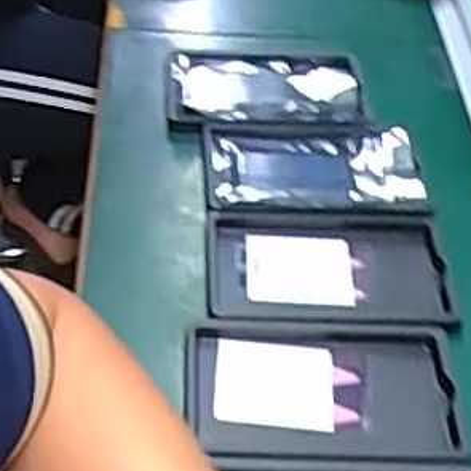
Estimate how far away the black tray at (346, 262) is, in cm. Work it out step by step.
Edge pixels: (205, 264), (446, 273)
Real span: about 16.1 cm
Span in pixels = sqrt((446 - 205)^2 + (273 - 264)^2) = 241 px
Focal length: about 930 px
Distance = focal length * real span / span in pixels = 930 * 16.1 / 241 = 62.1 cm
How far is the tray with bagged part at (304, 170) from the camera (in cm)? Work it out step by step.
Edge pixels: (205, 170), (420, 170)
Real span: about 15.8 cm
Span in pixels = 420 - 205 = 215 px
Distance = focal length * real span / span in pixels = 930 * 15.8 / 215 = 68.3 cm
